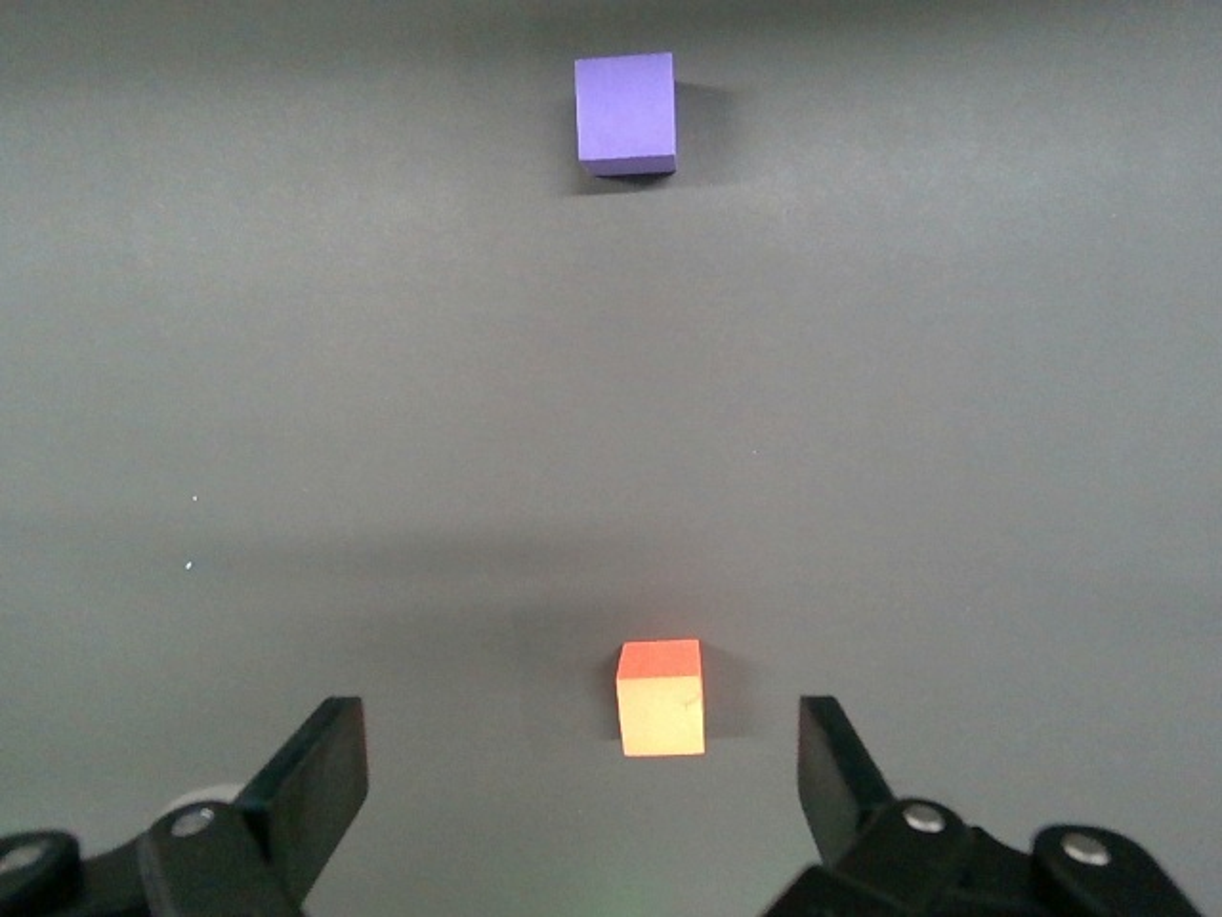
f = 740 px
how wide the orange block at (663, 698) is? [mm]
62 mm
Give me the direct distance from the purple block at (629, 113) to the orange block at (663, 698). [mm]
397 mm
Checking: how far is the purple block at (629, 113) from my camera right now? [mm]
461 mm
